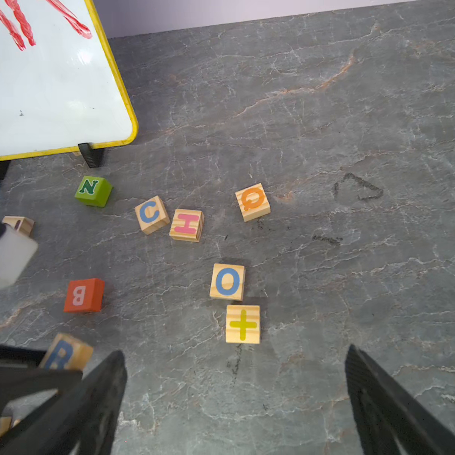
Operator: When handing tools across in bottom-to-top image order, which of the orange block at pixel (85, 292) or the green block at pixel (94, 188) passes over first?
Robot: the orange block
Operator: If a hook dragged the green block at pixel (94, 188) horizontally until it lined up with the picture's centre, would it move right or left?
Robot: right
Operator: Suppose the arm on whichever side of the frame is closer handles the orange block at pixel (85, 292). Is that the left-side arm?
Robot: yes
